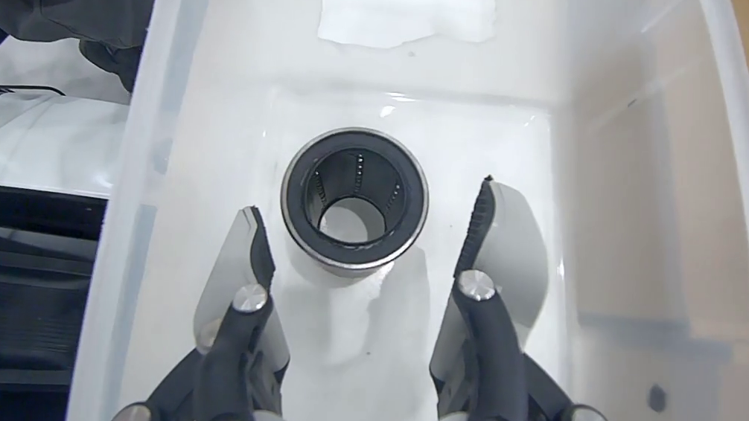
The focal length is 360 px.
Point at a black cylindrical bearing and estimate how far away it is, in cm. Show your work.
Location: (364, 164)
Edge pixels: (303, 148), (405, 250)
Span in the image = √((405 - 303)² + (250 - 148)²) = 144 px
True span ≈ 5.2 cm
Distance = focal length × true span / span in the image = 360 × 5.2 / 144 = 13.0 cm
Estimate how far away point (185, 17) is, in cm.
11.2
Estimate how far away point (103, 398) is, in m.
0.080
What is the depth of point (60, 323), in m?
0.451
